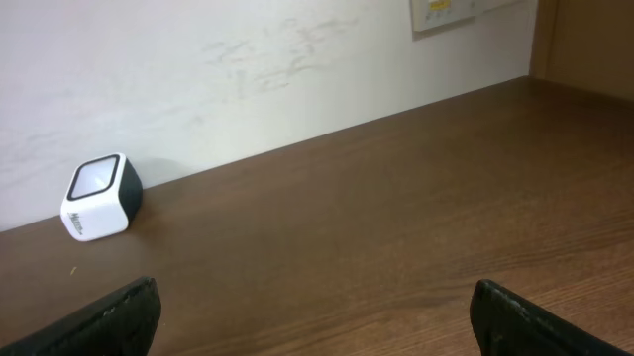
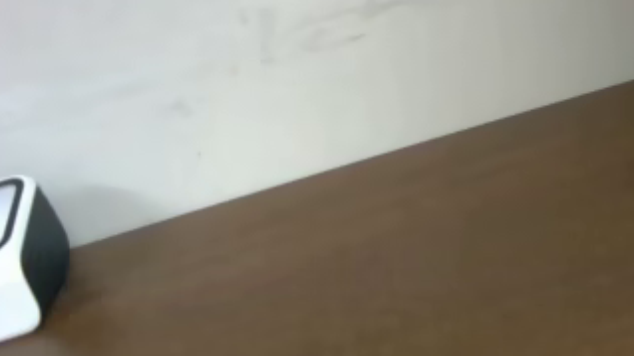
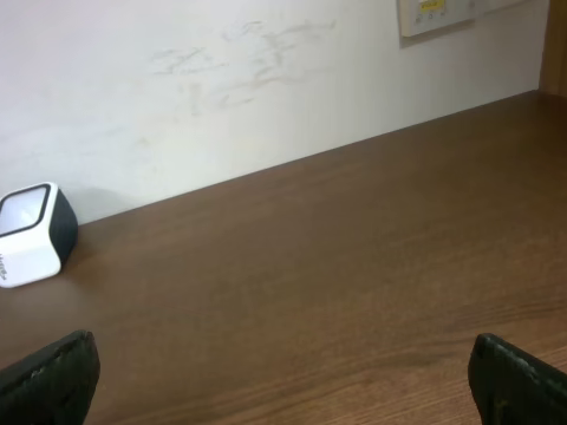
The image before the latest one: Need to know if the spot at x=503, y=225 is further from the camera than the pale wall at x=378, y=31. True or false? false
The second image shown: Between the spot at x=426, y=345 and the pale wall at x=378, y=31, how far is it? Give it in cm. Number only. 31.5
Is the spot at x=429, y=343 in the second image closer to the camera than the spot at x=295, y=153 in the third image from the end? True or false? true
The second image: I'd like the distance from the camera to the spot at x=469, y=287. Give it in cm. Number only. 39.6
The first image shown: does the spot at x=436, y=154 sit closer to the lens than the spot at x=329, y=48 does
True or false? true
